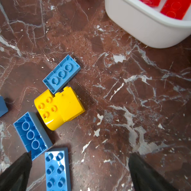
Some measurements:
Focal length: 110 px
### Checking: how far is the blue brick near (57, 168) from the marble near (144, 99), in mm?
165 millimeters

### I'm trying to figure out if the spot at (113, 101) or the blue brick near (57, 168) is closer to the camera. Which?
the blue brick near (57, 168)

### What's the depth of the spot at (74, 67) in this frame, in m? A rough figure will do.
0.19 meters

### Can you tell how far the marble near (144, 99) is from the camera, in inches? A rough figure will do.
7 inches

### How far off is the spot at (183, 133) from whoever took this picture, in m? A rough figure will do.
0.18 meters

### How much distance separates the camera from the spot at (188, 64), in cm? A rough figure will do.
19 centimeters

